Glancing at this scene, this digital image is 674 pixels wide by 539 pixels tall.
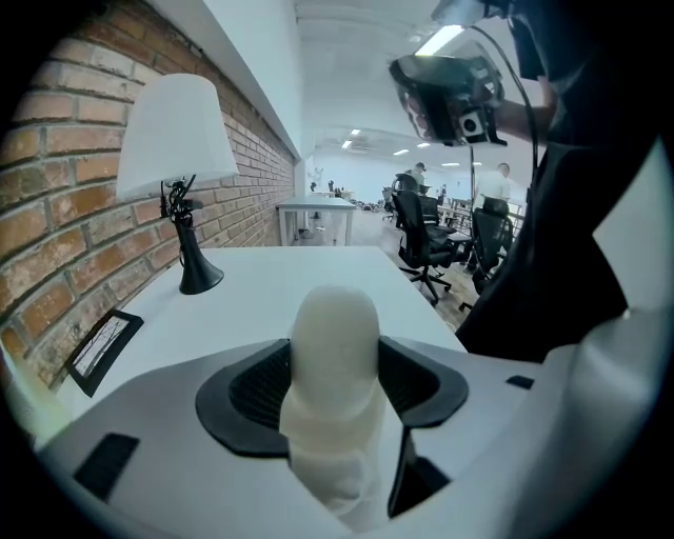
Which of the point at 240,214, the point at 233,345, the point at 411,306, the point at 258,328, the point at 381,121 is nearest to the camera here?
the point at 233,345

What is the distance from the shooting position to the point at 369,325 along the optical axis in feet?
0.342

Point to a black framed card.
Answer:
(99, 346)

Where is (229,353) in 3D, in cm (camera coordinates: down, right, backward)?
(5.2, -6.3, -7.7)

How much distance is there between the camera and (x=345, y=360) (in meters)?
0.098

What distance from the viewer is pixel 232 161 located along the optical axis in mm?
203

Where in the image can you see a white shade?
(176, 131)

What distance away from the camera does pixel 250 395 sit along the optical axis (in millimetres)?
64

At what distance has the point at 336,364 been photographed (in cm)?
9.7

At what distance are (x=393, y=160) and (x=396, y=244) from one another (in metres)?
3.090

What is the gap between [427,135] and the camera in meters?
0.156

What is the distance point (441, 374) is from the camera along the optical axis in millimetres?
58

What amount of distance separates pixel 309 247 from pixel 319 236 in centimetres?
237.5

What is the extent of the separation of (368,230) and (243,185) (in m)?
2.878

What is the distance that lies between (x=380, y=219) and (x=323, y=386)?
4554 mm

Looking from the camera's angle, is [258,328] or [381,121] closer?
[258,328]

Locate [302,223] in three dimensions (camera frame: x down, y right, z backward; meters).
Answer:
(-0.772, -0.573, -2.776)

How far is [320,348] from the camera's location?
9.8 centimetres

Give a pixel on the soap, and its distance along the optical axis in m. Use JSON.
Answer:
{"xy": [335, 315], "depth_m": 0.102}

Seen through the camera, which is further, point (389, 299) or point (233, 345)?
point (389, 299)
